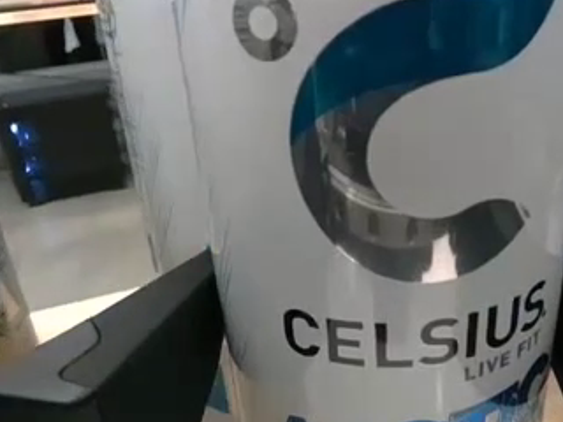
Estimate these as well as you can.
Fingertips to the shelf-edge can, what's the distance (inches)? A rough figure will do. 2 inches
